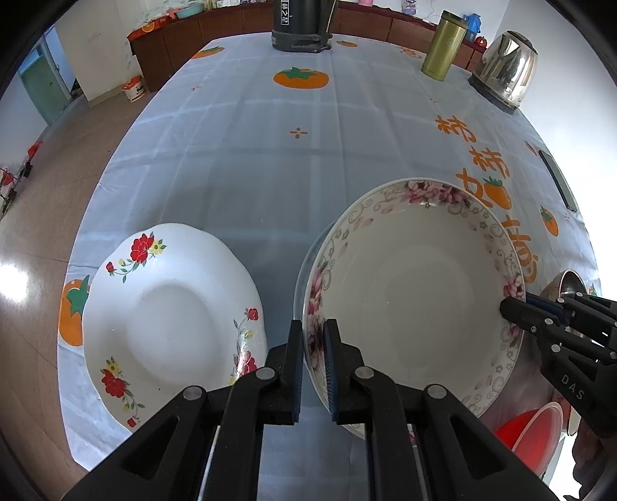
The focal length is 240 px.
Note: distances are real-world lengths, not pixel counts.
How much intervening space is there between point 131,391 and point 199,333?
0.088 m

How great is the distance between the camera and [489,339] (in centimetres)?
13.8

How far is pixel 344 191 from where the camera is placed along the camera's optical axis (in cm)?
21.9

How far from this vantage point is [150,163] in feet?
0.747

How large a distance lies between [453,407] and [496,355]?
127mm

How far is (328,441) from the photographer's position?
0.479ft

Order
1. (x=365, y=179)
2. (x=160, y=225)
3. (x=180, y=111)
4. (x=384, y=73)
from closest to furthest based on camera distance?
(x=160, y=225)
(x=365, y=179)
(x=180, y=111)
(x=384, y=73)

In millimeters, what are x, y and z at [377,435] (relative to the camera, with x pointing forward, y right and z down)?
(48, 17, 44)

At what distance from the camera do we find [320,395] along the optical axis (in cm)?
10.8

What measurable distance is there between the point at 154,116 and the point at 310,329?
40.0 cm

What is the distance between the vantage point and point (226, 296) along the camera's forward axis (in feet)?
0.539

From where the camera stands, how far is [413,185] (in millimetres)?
136

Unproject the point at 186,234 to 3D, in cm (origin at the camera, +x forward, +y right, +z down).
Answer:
(16.7, -9.8, -2.4)

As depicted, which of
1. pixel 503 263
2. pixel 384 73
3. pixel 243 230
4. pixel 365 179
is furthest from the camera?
pixel 384 73

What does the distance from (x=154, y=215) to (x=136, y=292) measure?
83mm

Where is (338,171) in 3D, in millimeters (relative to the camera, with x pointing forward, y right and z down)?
(227, 28, -96)

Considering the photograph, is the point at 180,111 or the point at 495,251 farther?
the point at 180,111

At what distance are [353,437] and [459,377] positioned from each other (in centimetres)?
9.3

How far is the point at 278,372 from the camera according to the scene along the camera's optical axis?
79 millimetres

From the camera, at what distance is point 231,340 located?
159 millimetres

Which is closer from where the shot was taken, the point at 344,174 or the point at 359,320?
the point at 359,320

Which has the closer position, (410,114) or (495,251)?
(495,251)

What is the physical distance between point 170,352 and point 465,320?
0.765ft
